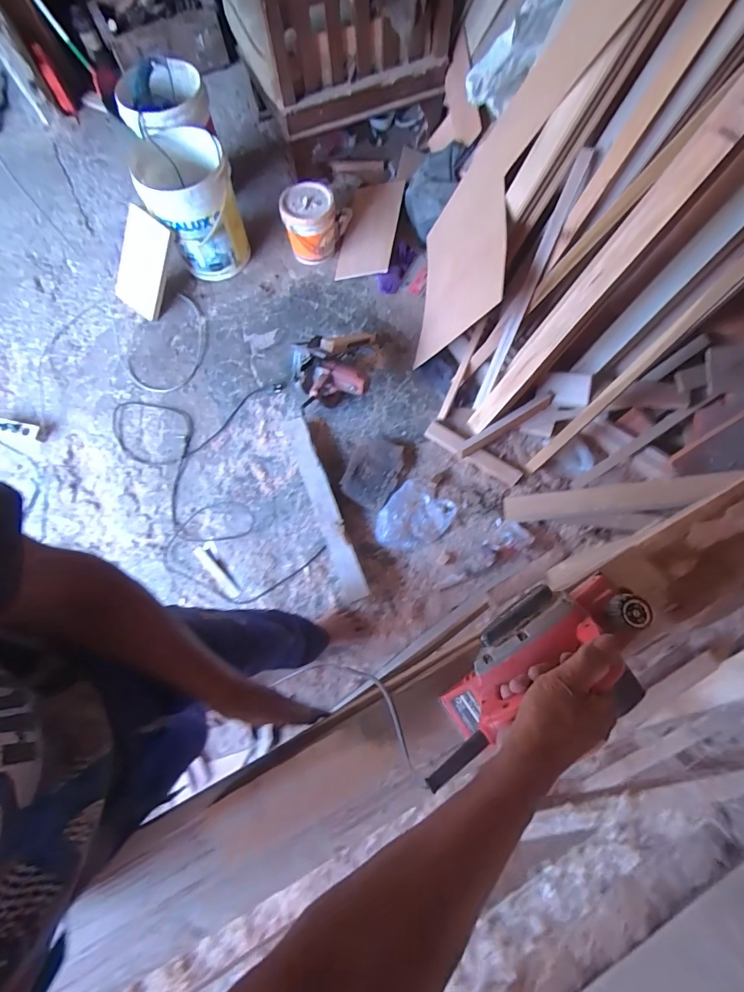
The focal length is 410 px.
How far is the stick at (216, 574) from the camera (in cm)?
128.5
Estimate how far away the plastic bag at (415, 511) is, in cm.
130.0
